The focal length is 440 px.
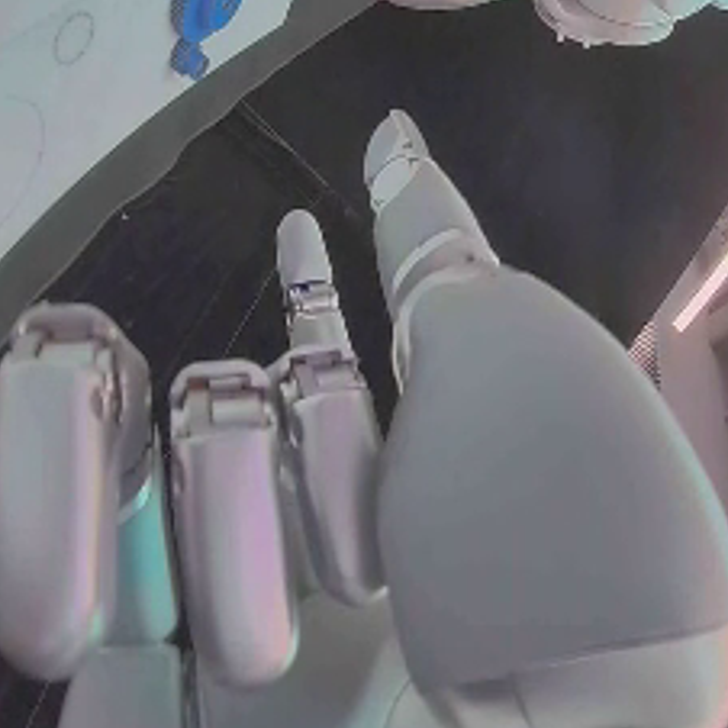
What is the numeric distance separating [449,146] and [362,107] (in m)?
0.229

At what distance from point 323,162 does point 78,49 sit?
2.903 feet

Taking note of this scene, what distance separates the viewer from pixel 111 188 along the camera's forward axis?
28.2 cm

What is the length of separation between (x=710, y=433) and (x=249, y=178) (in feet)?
8.389

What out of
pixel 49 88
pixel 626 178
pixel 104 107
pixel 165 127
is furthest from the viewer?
pixel 626 178

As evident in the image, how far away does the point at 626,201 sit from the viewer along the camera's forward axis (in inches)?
39.76

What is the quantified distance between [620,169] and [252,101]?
0.946 m

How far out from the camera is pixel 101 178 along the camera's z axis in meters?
0.260

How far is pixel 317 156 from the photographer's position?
0.998m

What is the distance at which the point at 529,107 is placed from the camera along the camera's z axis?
933 mm

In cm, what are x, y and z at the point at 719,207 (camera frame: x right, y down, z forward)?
(103.1, -35.3, 95.6)

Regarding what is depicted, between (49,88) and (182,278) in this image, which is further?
(182,278)

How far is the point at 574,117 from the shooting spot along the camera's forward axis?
0.927 meters

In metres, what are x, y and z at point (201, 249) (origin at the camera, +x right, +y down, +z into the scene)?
(-0.326, -0.177, 0.827)

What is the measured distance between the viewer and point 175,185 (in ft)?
2.613

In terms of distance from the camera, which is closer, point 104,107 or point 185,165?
point 104,107

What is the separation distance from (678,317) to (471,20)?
6.220ft

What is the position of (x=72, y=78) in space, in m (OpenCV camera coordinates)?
(-0.150, -0.109, 0.173)

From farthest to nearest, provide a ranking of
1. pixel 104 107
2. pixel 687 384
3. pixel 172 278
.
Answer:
pixel 687 384, pixel 172 278, pixel 104 107

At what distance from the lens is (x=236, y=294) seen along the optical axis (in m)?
0.866

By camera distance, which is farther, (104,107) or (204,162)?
(204,162)

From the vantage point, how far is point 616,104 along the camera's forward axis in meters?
0.894

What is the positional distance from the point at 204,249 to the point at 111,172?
0.585m
